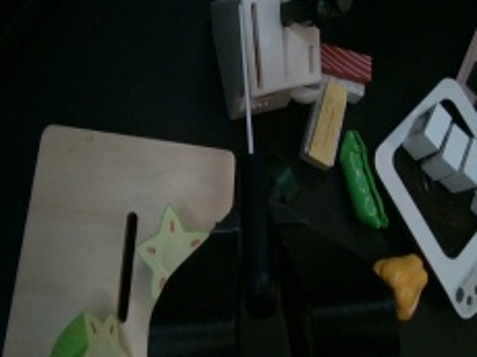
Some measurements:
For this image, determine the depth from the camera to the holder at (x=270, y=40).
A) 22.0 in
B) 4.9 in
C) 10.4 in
C
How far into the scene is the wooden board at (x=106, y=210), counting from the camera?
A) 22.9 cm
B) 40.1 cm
A
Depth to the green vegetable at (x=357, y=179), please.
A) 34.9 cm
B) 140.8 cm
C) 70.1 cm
A
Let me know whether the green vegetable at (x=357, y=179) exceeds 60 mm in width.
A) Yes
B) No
B
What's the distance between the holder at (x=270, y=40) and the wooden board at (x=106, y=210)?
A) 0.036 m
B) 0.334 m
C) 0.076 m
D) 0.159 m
D
